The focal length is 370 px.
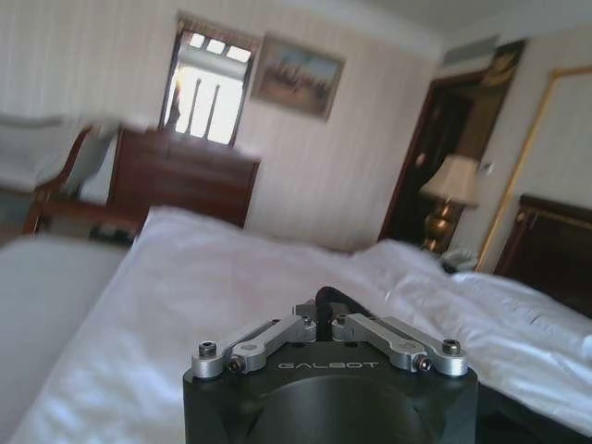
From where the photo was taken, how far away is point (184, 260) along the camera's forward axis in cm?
125.2

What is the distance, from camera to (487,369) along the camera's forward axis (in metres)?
1.06

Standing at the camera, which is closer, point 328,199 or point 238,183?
point 238,183

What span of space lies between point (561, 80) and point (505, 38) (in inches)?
29.88

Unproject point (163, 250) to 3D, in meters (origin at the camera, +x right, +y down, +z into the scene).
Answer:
(-0.480, 0.088, 1.309)

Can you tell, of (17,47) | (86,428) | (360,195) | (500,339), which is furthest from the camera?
(360,195)

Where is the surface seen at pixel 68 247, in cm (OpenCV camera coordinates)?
(-93.4, 8.9, 148.6)

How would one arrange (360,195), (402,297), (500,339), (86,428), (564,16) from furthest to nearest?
(360,195) → (564,16) → (402,297) → (500,339) → (86,428)

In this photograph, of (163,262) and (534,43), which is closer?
(163,262)

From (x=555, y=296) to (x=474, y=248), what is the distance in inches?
28.55

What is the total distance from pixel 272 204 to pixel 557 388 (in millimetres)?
3031

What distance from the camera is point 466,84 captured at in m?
3.18

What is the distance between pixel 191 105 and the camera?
331.3cm

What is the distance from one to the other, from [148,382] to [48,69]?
3.37m

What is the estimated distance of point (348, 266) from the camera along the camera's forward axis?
5.715ft

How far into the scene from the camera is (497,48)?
283.4 cm

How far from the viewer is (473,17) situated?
3031 millimetres

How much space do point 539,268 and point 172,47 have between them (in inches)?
128.48

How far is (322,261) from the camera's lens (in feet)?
5.55

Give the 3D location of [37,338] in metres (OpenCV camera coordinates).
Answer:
(-0.674, 0.292, 0.941)

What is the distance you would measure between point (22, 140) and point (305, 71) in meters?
2.52

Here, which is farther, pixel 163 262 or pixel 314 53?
pixel 314 53

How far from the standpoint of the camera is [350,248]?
4.10m
